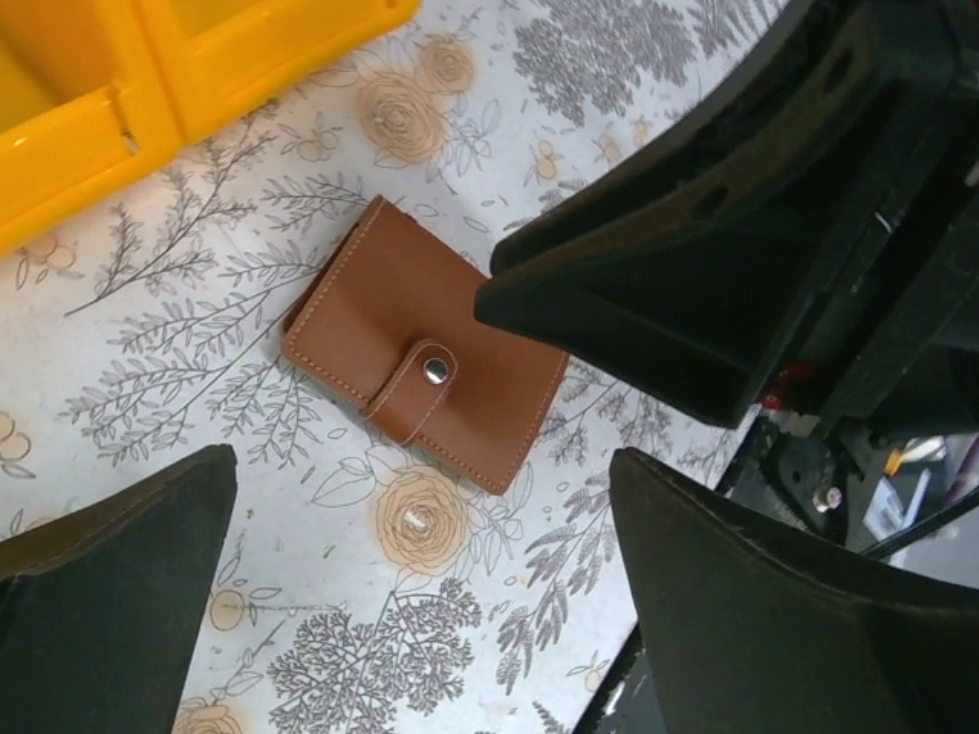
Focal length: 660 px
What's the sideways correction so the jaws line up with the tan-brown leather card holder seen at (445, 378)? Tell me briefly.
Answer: Should be 0.3 inches right.
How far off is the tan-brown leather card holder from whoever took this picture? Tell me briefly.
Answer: About 9.6 inches.
